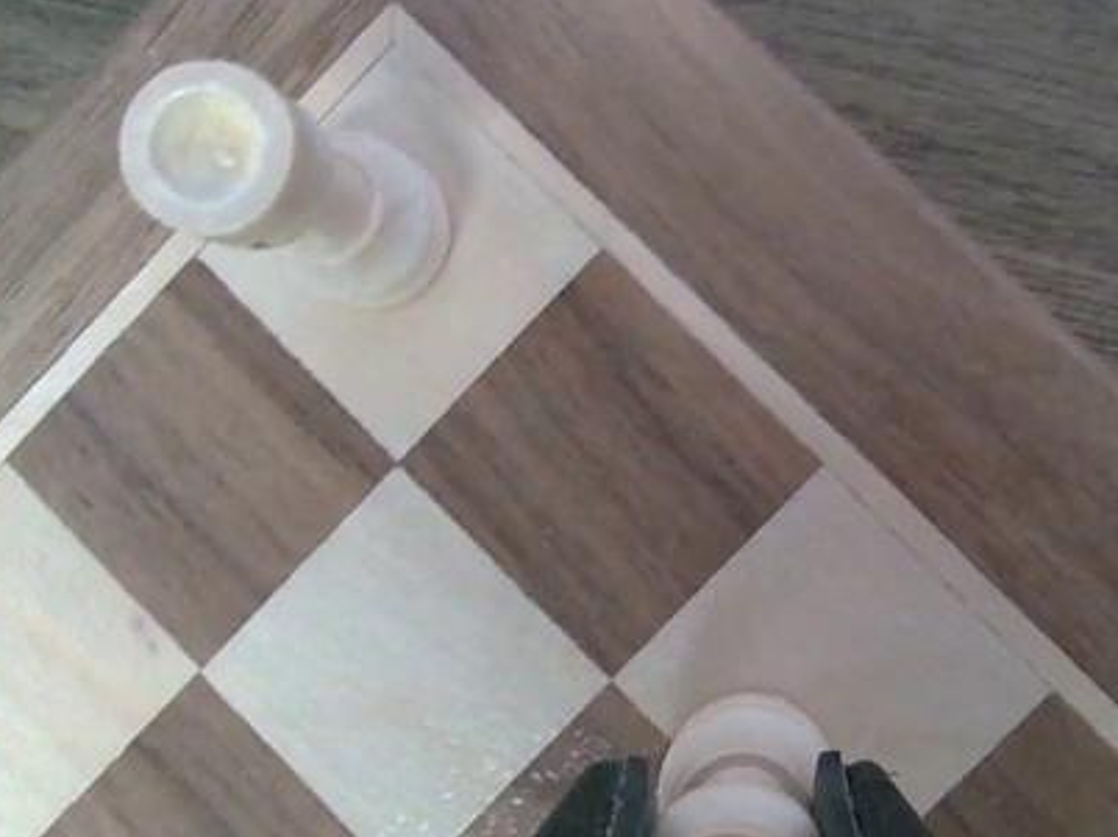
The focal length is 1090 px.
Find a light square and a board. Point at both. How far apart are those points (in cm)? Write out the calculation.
Light square: at (399, 671), depth ≈ 10.9 cm
Board: at (251, 596), depth ≈ 11.1 cm
Gap in the image plane ≈ 1.7 cm
Depth gap = 11.1 - 10.9 = 0.2 cm
Total distance = √(gap in the image plane² + depth gap²) = √(1.7² + 0.2²) = 1.7 cm
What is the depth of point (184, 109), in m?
0.080
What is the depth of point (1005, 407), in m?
0.104
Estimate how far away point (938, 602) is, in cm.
10.4
